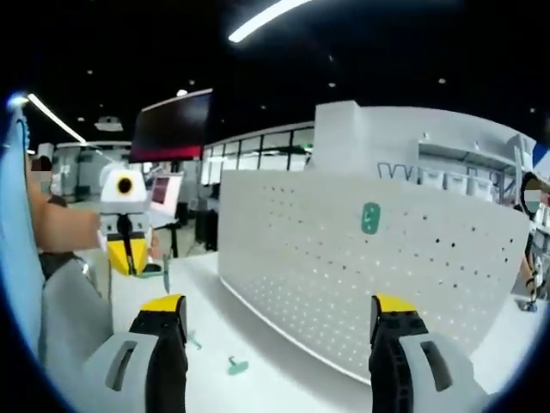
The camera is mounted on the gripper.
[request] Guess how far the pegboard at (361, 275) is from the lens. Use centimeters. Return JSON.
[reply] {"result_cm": 24.5}
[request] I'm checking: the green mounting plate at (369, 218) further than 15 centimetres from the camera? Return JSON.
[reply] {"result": true}
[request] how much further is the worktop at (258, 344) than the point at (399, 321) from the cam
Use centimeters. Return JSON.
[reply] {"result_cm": 26.5}
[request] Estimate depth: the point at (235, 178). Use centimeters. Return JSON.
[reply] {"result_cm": 47.9}
